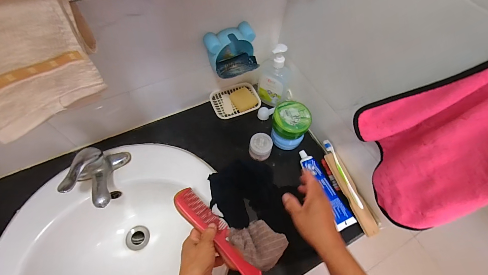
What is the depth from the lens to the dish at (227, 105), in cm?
70.7
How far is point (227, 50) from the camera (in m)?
0.523
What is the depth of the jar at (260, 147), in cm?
62.5
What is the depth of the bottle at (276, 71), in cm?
65.1
